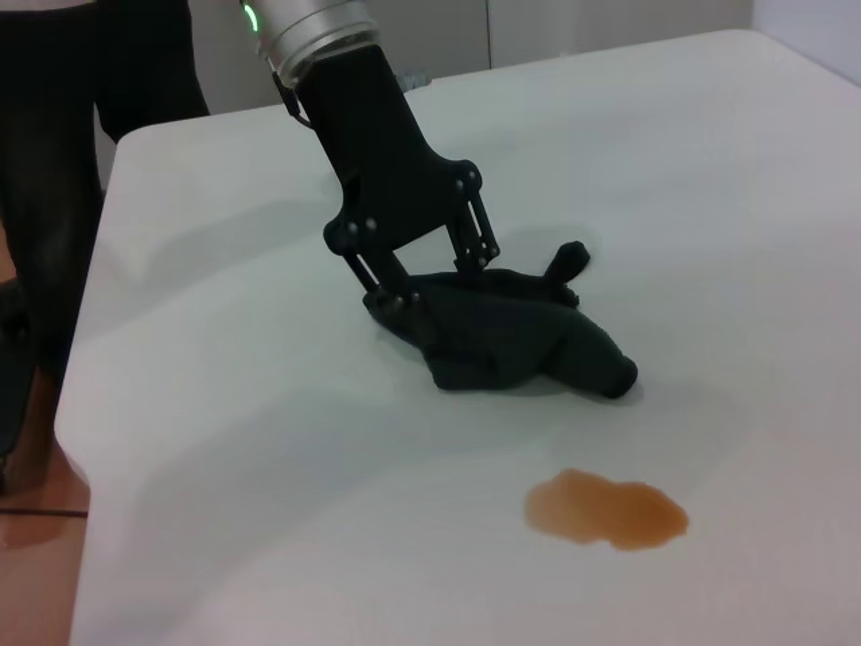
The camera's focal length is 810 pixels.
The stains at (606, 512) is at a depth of 33.8 cm.
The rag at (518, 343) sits 38.3 cm from the camera.
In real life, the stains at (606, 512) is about 6.5 cm long.
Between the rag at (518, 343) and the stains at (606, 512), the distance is 8.8 cm.
